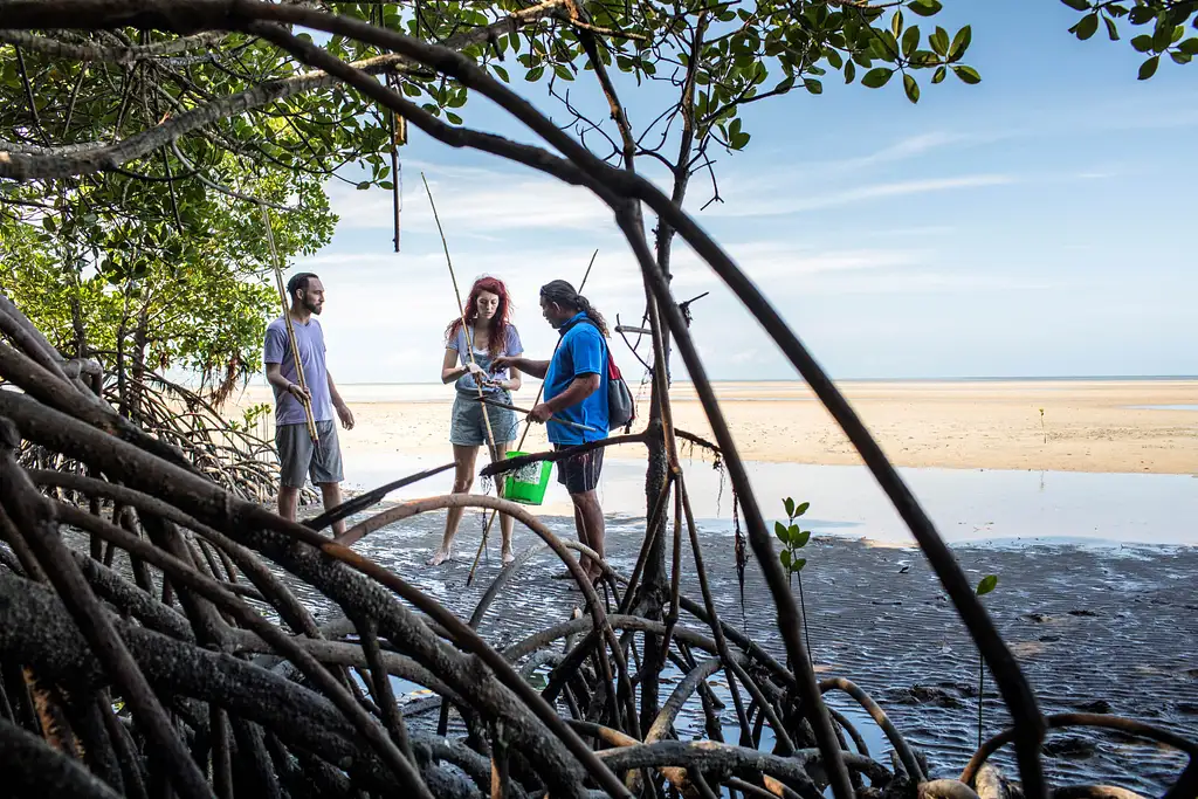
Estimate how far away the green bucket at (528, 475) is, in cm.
499.2
